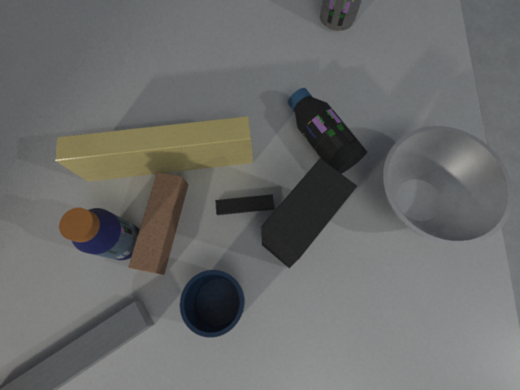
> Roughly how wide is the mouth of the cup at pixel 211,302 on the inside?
around 5.4 centimetres
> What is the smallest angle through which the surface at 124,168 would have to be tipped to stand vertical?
around 0 deg
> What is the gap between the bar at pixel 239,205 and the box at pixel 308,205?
around 1.7 centimetres
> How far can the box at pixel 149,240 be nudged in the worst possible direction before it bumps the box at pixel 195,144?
around 1.0 centimetres
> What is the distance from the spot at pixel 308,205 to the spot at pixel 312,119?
around 14.4 centimetres
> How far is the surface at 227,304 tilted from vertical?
around 90 deg
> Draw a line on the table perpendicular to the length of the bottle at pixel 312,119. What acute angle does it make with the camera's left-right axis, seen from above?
around 31 deg
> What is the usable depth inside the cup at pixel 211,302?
around 5.0 centimetres
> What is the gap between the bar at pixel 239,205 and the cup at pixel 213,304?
around 7.1 centimetres
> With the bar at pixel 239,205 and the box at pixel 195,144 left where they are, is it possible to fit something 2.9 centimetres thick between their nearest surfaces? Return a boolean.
true
